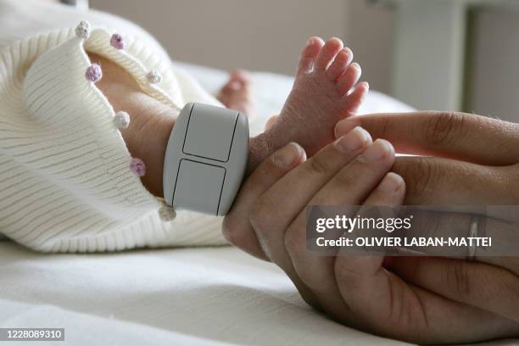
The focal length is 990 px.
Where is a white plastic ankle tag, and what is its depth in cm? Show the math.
Position in the image: (205, 159)
Edge pixels: (193, 210), (218, 107)
Apparent size = √((218 - 193)² + (210 - 107)²) = 106 px
Actual size ≈ 4.4 cm
Distance from the camera = focal length × actual size / apparent size = 990 × 4.4 / 106 = 41.1 cm
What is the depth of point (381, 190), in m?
0.370
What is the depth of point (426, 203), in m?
0.380
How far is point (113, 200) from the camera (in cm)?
44.6
